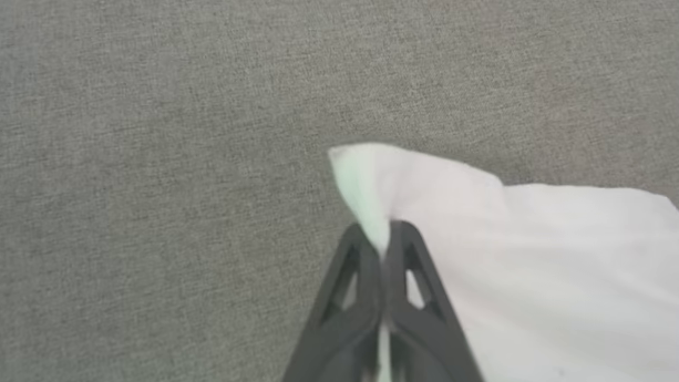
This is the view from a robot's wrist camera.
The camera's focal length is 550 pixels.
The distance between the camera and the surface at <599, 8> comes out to 0.261 m.
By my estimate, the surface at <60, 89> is 0.227 m from the camera.
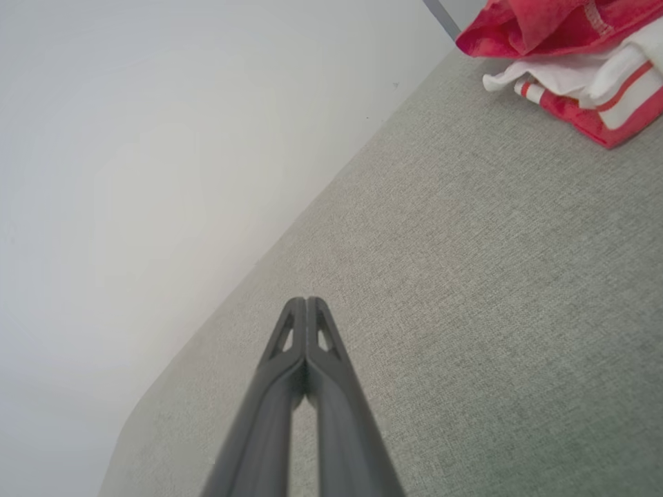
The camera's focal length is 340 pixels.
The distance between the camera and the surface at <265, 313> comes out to 0.342 m.
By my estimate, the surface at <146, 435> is 0.450 m from the camera.
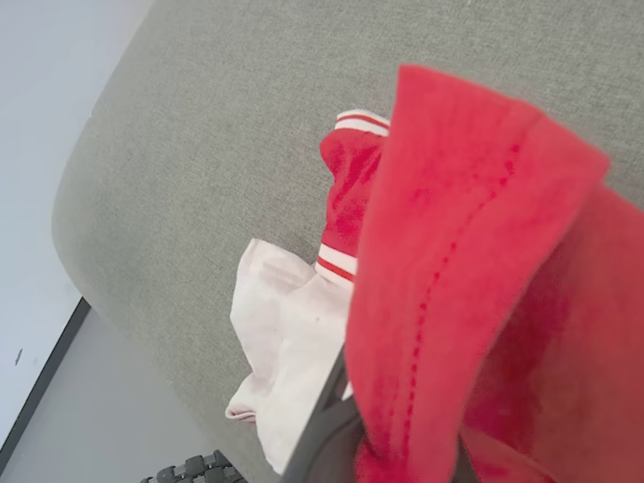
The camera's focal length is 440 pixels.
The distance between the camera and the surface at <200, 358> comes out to 0.292 m.
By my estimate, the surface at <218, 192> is 0.314 m from the camera.
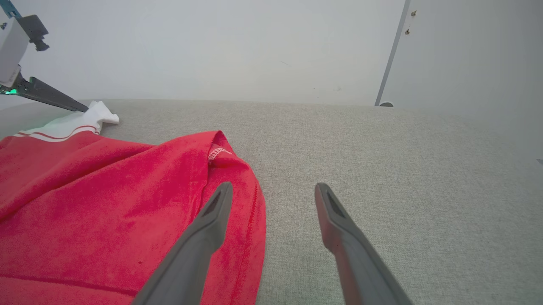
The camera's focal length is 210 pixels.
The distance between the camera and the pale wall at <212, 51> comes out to 0.532 m.
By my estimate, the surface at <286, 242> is 0.176 m from the camera.
